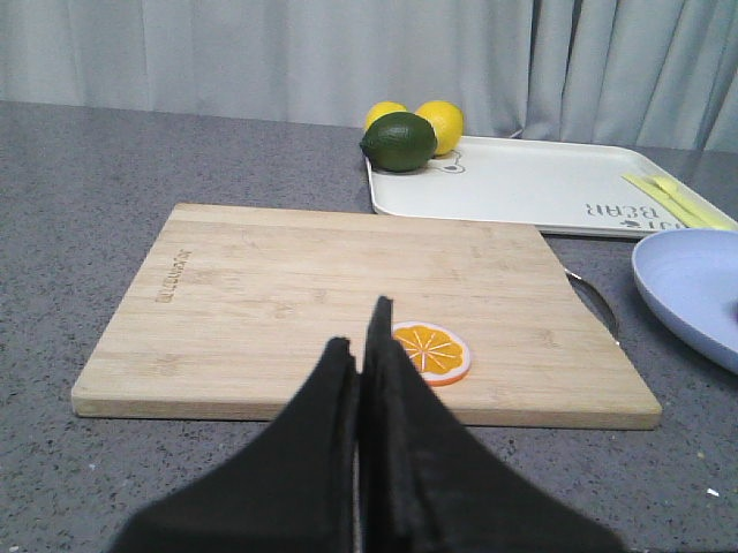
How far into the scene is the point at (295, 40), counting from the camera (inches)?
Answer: 29.9
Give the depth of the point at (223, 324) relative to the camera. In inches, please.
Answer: 14.1
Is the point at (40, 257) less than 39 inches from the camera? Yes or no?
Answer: Yes.
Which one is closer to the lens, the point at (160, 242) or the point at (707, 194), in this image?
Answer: point at (160, 242)
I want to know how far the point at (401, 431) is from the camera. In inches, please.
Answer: 3.2
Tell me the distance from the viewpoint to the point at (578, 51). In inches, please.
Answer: 31.0
